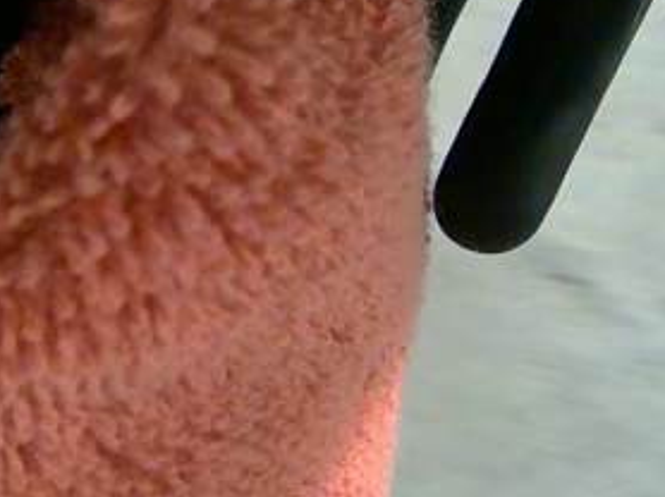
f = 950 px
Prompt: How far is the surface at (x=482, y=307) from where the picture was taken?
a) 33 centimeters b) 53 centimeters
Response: b

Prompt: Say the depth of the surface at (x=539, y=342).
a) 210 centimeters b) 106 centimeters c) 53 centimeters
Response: c

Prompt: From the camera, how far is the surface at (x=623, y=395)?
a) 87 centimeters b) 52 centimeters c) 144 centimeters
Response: b

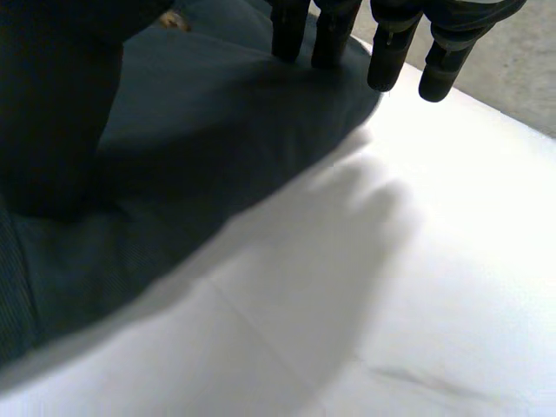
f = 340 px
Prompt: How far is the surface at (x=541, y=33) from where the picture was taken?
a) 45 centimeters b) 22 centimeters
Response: a

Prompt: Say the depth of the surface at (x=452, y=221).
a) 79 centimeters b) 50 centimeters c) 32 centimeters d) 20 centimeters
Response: d

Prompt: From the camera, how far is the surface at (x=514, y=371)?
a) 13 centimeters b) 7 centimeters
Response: a

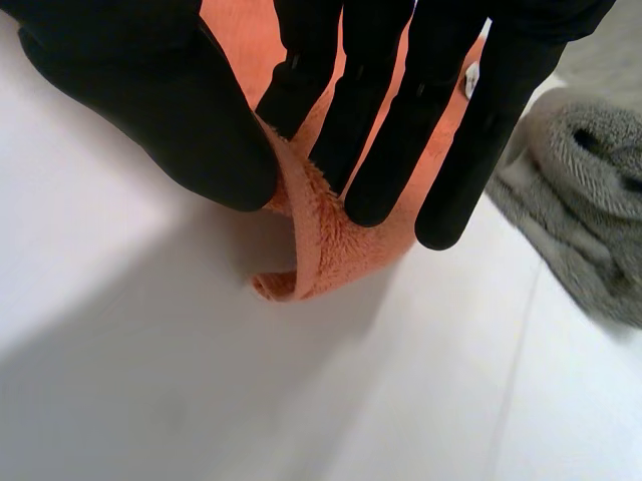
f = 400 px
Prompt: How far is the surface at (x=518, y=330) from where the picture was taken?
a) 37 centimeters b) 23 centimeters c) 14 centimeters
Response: b

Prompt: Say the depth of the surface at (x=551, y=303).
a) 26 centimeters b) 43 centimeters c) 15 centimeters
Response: a

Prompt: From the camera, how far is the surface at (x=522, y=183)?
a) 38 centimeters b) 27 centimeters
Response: b

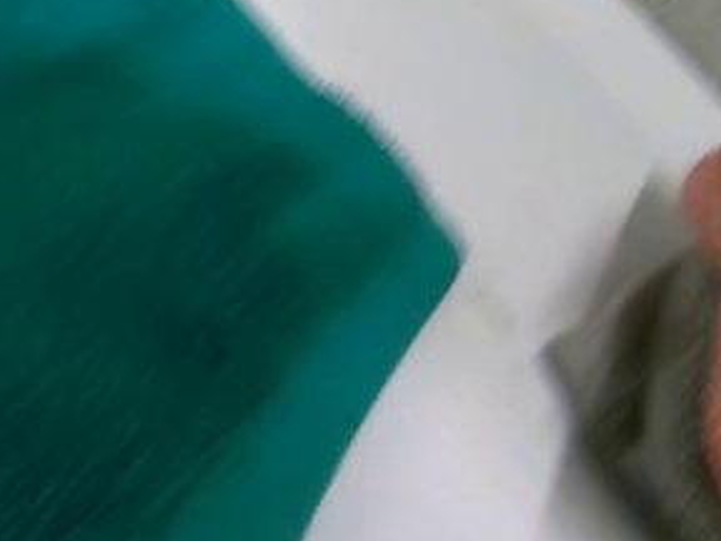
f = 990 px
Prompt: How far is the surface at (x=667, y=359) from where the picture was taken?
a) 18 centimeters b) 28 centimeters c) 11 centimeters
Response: b

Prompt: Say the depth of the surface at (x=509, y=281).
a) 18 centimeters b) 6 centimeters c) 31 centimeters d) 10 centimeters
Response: c

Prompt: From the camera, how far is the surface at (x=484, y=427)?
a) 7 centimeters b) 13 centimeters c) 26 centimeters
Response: c

